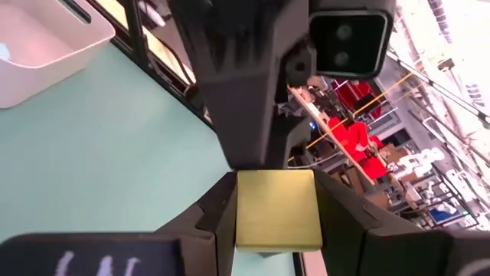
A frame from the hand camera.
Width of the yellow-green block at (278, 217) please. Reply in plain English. I'd put it at 29 mm.
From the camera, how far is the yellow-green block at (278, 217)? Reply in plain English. I'd say 83 mm.
